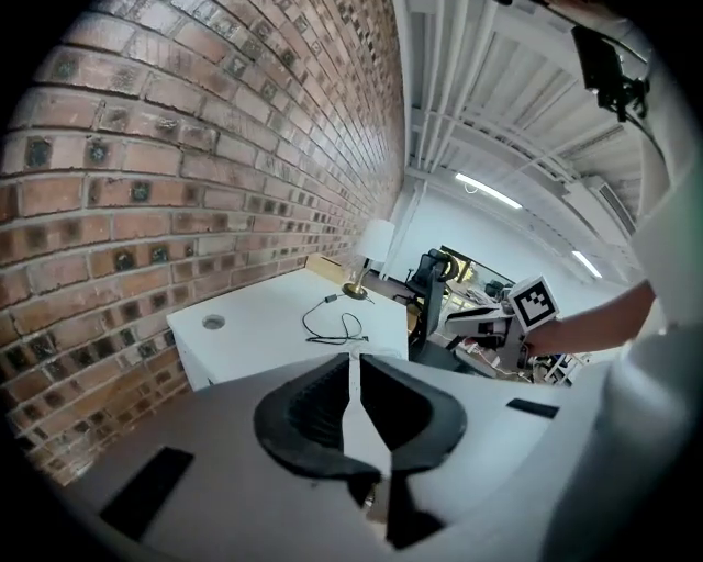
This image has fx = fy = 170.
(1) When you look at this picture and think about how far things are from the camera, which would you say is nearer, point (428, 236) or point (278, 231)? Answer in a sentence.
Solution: It looks like point (278, 231) is nearer.
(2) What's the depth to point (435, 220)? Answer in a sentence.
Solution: That's 3.47 meters.
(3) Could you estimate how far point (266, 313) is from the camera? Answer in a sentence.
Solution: Its depth is about 0.46 meters.
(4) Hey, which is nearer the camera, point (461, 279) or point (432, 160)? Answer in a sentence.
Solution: Point (432, 160) is closer.
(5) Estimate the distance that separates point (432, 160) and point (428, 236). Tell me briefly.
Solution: Estimated: 1.66 meters.
